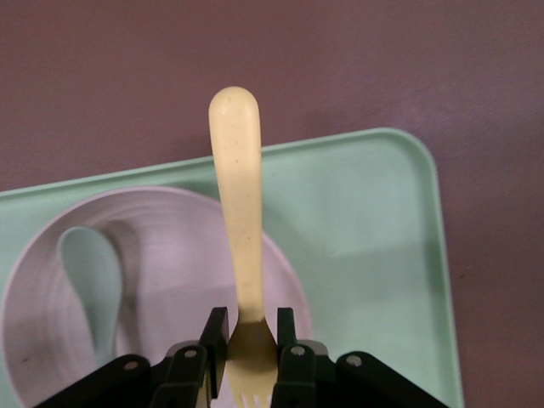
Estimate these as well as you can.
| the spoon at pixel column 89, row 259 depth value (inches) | 8.3 |
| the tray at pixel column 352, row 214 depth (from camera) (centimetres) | 22.1 |
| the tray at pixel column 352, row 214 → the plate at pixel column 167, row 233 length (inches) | 5.0 |
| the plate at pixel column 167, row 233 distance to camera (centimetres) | 22.3 |
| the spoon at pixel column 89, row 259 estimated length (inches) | 2.9 |
